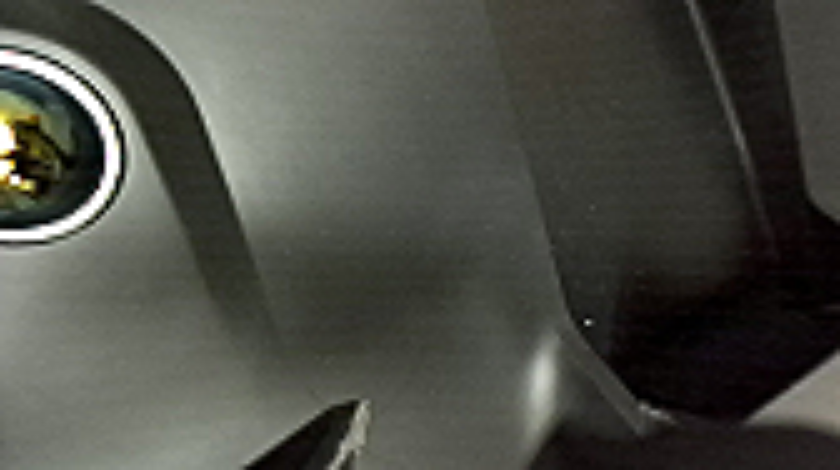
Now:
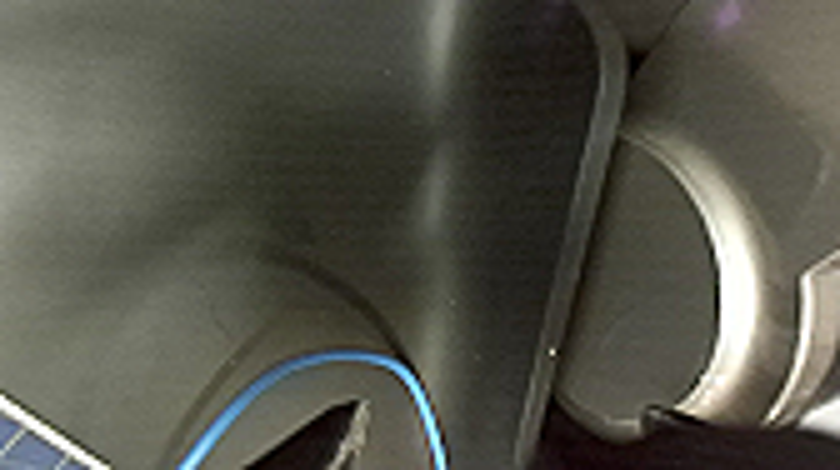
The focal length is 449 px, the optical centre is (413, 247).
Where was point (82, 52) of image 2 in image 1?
out of view
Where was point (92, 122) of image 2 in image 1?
out of view
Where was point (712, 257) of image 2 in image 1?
out of view
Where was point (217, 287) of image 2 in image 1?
out of view
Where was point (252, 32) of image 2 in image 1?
out of view
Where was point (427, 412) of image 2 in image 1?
out of view
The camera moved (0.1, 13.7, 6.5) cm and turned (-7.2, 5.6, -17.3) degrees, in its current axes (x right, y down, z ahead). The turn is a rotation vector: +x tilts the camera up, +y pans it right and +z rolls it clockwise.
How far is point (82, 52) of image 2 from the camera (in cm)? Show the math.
In image 1: out of view, so can't triangulate
Depth ≈ 11.0 cm
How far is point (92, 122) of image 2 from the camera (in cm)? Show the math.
In image 1: out of view, so can't triangulate
Depth ≈ 11.5 cm
